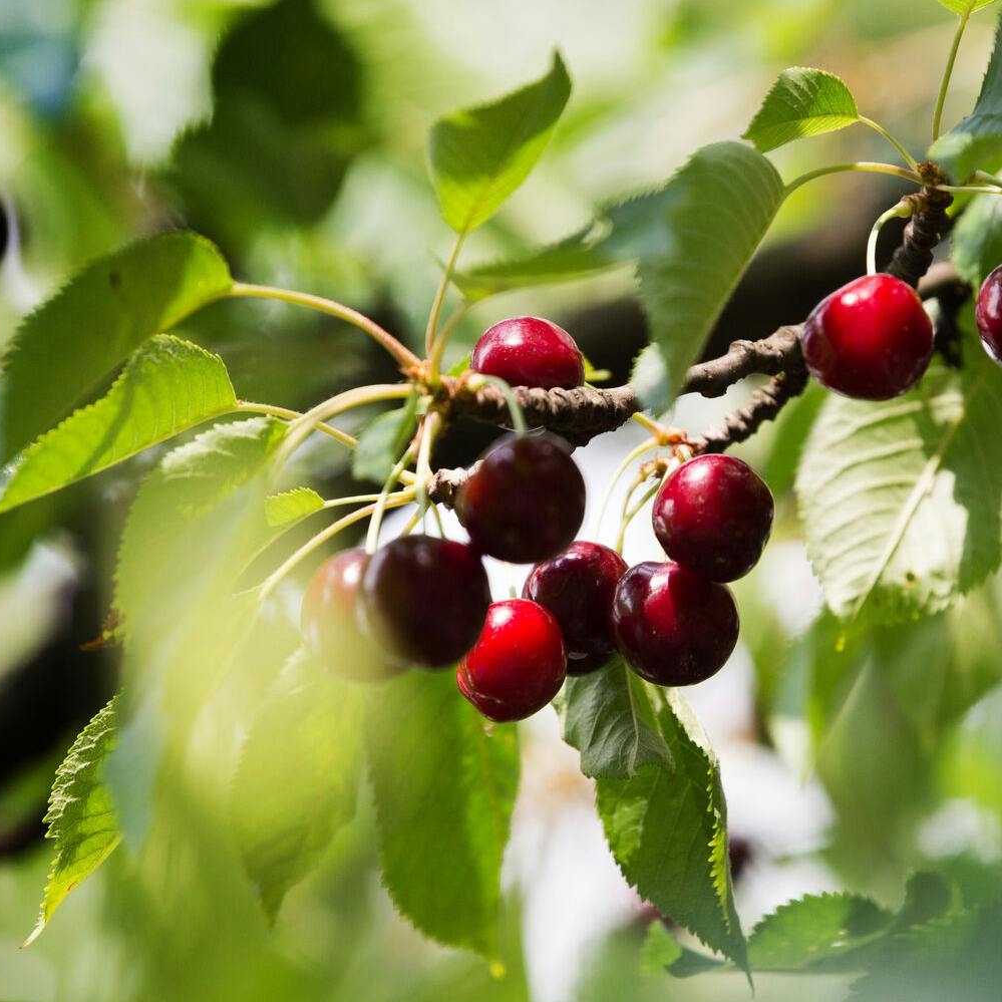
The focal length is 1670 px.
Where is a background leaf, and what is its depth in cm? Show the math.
Pixel: (442, 806)
Endpoints: (419, 672), (461, 946)
Span in pixels = √((461 - 419)² + (946 - 672)²) = 277 px
Actual span ≈ 5.2 cm
Depth = focal length · actual span / span in pixels = 1670 · 5.2 / 277 = 31.4 cm
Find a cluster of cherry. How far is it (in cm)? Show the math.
Pixel: (562, 580)
Endpoints: (304, 622), (769, 519)
Span in pixels = √((769 - 304)² + (622 - 519)²) = 476 px
Actual span ≈ 7.9 cm
Depth = focal length · actual span / span in pixels = 1670 · 7.9 / 476 = 27.7 cm
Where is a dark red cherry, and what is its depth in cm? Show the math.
Pixel: (523, 498)
Endpoints: (486, 555), (560, 443)
Span in pixels = √((560 - 486)² + (555 - 443)²) = 134 px
Actual span ≈ 2.0 cm
Depth = focal length · actual span / span in pixels = 1670 · 2.0 / 134 = 24.9 cm
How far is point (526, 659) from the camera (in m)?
0.275
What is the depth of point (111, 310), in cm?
25.5
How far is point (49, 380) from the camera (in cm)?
25.3
